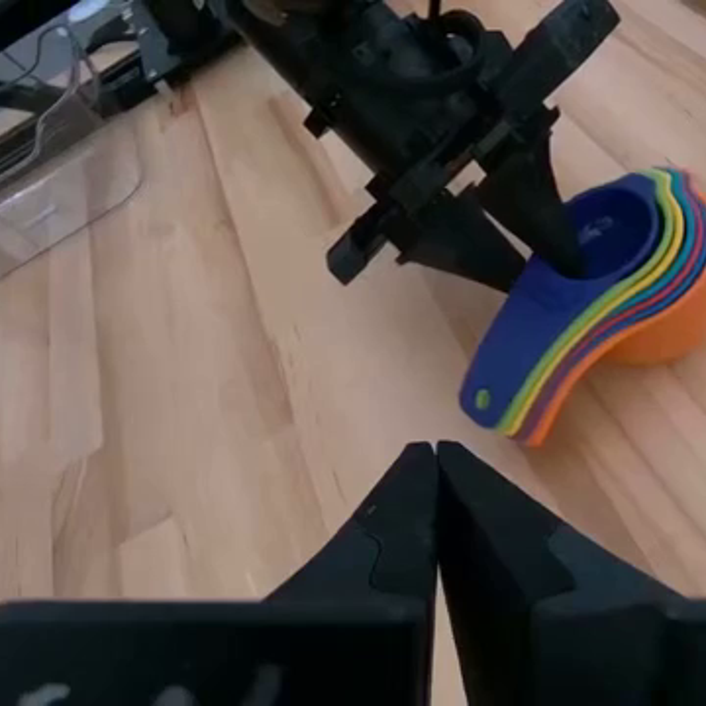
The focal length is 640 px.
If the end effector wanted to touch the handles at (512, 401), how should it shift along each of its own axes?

Right: 0.05 meters, down: 0.07 meters and forward: 0.17 meters

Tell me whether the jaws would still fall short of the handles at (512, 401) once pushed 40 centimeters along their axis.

Nope

